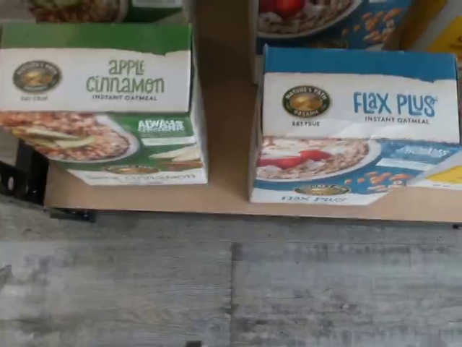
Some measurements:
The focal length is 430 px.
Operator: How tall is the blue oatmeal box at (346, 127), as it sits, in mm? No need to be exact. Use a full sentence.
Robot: As it sits, the blue oatmeal box at (346, 127) is 206 mm tall.
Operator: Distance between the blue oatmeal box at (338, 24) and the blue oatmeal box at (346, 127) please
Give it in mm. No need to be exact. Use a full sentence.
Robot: The distance of the blue oatmeal box at (338, 24) from the blue oatmeal box at (346, 127) is about 147 mm.
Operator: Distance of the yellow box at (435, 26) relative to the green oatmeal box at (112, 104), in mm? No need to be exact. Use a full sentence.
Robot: In the real scene, the green oatmeal box at (112, 104) and the yellow box at (435, 26) are separated by 328 mm, point to point.
